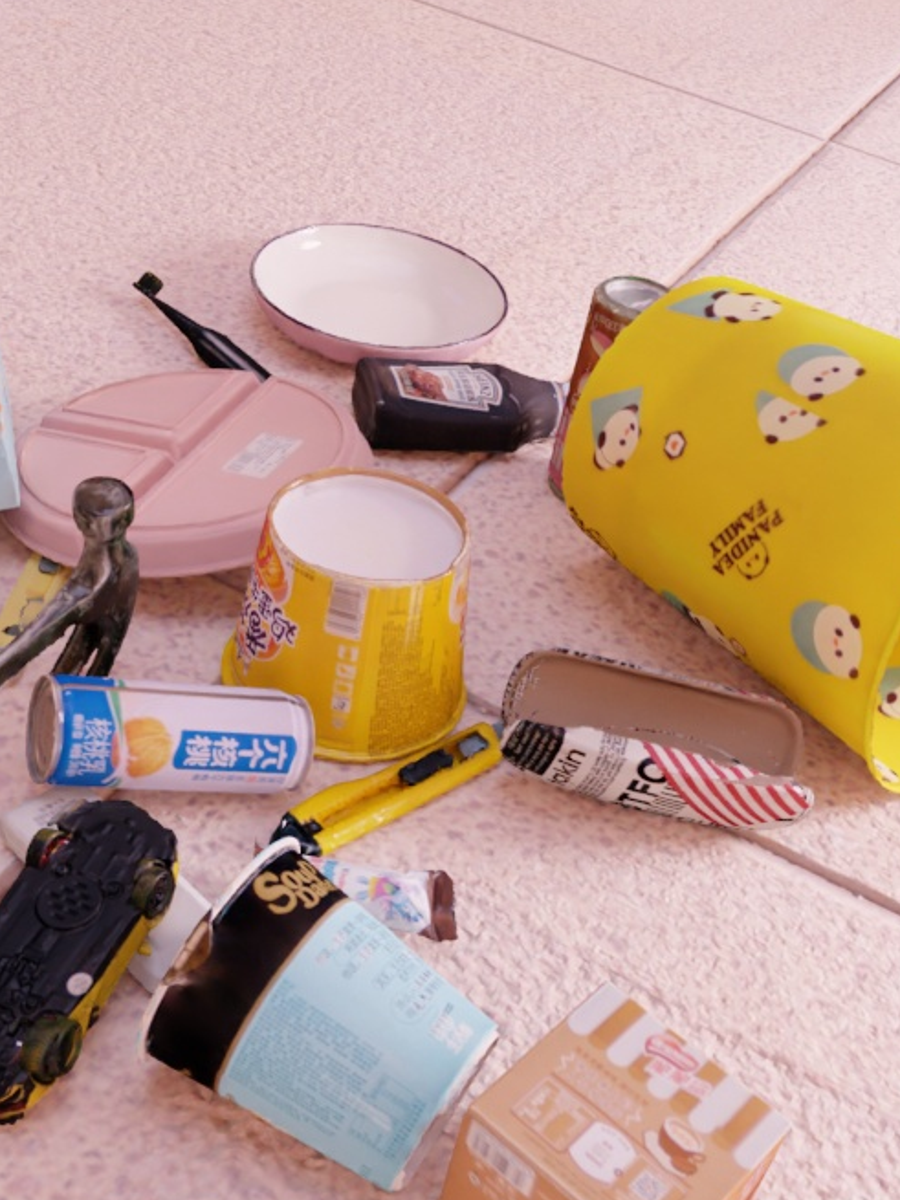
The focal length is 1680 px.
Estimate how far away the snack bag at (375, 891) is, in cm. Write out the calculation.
Opposite edges: (315, 867), (454, 884)
True span ≈ 6.6 cm
Span in the image = √((454 − 315)² + (884 − 867)²) = 140 px
Distance from the camera = focal length × true span / span in the image = 1680 × 6.6 / 140 = 79.2 cm
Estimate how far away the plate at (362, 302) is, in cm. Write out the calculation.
Opposite edges: (256, 296), (502, 285)
True span ≈ 18.2 cm
Span in the image = √((502 − 256)² + (296 − 285)²) = 246 px
Distance from the camera = focal length × true span / span in the image = 1680 × 18.2 / 246 = 124.3 cm
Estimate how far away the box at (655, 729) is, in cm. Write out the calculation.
Opposite edges: (502, 715), (811, 790)
True span ≈ 16.7 cm
Span in the image = √((811 − 502)² + (790 − 715)²) = 318 px
Distance from the camera = focal length × true span / span in the image = 1680 × 16.7 / 318 = 88.2 cm
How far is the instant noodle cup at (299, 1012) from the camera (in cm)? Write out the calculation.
Opposite edges: (196, 928), (459, 1097)
True span ≈ 12.8 cm
Span in the image = √((459 − 196)² + (1097 − 928)²) = 313 px
Distance from the camera = focal length × true span / span in the image = 1680 × 12.8 / 313 = 68.7 cm
